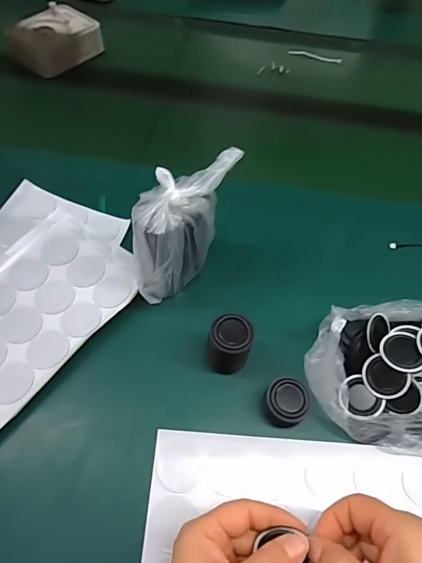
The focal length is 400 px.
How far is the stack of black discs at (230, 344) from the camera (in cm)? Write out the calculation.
Edges: (230, 313), (230, 374)
Physical span ≈ 5.6 cm
Span in the image = 374 − 313 = 61 px
Depth = focal length × physical span ÷ span in the image = 400 × 5.6 ÷ 61 = 36.7 cm
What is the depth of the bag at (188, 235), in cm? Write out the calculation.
Edges: (224, 149), (172, 296)
Physical span ≈ 15.0 cm
Span in the image = √((224 − 172)² + (296 − 149)²) = 156 px
Depth = focal length × physical span ÷ span in the image = 400 × 15.0 ÷ 156 = 38.5 cm
